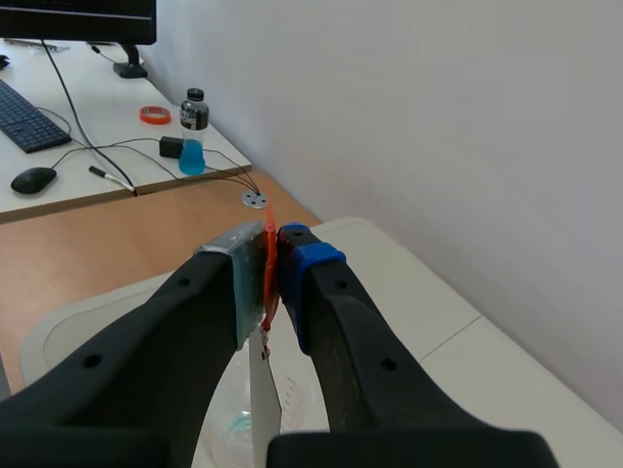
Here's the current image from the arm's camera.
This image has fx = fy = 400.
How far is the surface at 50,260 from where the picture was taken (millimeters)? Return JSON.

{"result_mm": 773}

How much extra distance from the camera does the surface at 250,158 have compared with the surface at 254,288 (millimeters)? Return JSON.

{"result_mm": 1110}

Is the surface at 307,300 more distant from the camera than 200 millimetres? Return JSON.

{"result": false}

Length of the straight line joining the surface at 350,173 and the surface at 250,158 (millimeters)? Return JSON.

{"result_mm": 423}

